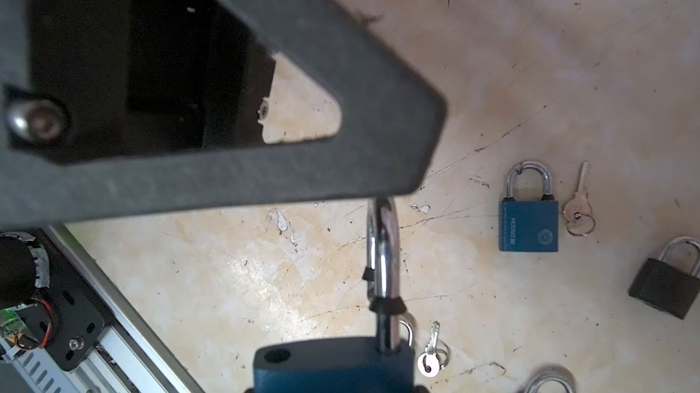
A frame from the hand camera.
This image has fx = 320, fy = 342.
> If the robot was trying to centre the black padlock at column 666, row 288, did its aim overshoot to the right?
no
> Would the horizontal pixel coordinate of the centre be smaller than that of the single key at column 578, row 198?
yes
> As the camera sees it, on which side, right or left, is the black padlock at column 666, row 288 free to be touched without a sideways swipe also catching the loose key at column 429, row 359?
right
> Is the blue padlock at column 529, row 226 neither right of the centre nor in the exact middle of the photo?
no
